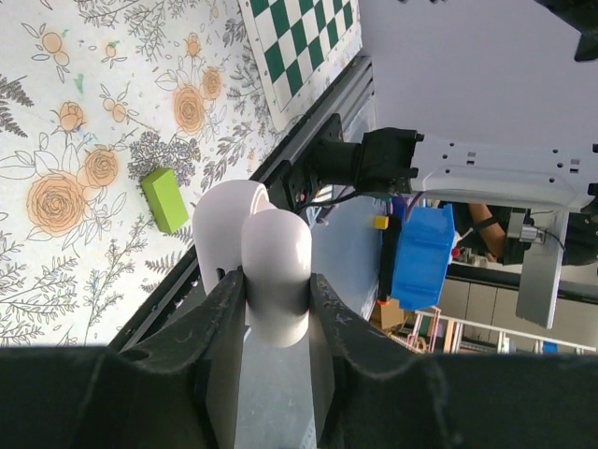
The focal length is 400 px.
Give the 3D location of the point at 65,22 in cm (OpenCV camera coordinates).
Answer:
(-14.7, -12.6, 24.5)

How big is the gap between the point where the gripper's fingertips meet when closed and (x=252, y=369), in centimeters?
40.1

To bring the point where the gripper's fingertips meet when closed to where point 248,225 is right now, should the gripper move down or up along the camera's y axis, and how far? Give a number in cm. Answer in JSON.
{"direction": "up", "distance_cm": 2.0}

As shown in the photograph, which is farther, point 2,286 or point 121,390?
point 2,286

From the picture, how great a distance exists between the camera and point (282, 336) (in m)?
0.146

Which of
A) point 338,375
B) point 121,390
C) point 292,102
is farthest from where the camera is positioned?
point 292,102

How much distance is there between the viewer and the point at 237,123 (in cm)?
42.3

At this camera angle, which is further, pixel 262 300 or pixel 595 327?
pixel 595 327

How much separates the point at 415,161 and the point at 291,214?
1.356 ft

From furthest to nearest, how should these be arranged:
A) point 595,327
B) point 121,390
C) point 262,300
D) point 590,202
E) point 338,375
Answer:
point 595,327 → point 590,202 → point 262,300 → point 338,375 → point 121,390

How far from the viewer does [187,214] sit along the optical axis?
34.9 centimetres

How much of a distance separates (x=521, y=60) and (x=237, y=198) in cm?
73.7

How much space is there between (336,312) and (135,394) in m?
0.063

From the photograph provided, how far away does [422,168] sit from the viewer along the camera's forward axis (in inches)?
19.77

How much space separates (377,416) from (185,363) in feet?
0.104

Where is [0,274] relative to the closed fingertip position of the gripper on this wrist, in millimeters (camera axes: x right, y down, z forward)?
(-167, 9, 77)

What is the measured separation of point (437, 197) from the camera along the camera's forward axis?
54.5 centimetres

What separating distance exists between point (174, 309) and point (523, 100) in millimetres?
705

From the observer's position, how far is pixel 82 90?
260mm

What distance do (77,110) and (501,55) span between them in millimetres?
699

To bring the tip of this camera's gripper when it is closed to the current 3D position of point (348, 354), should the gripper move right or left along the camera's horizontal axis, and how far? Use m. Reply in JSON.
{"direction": "right", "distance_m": 0.018}

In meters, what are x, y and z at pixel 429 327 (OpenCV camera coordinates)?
(1.314, 1.048, 4.111)

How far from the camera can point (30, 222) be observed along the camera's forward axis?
0.238m

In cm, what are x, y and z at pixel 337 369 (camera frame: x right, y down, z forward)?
(0.6, 2.4, 6.7)

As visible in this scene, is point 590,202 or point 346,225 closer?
point 590,202

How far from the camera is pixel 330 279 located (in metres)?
0.733

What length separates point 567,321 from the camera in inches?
172.73
